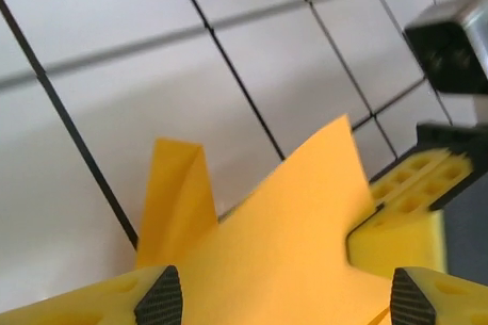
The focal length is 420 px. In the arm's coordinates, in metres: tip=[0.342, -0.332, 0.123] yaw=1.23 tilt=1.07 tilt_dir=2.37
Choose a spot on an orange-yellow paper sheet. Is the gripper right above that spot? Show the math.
Orange-yellow paper sheet: at (278, 308)
Where the gripper would land: (191, 300)
Gap right in the picture ≈ 0.037 m
Gap up in the picture ≈ -0.001 m
Picture right, in the arm's axes = (cos(yaw), sin(yaw)) = (cos(1.23), sin(1.23)) = (0.334, 0.942)
Picture up, in the arm's axes = (-sin(yaw), cos(yaw)) = (-0.942, 0.334)
Move = gap right × picture right + gap up × picture up = 0.037 × (0.334, 0.942) + (-0.001) × (-0.942, 0.334) = (0.013, 0.035) m
Target = tip + move = (0.342, -0.332) + (0.013, 0.035) = (0.355, -0.297) m
Distance to move = √(0.013² + 0.035²) = 0.037 m
Lined up (within 0.02 m)? 0.037 ≥ 0.02, so no
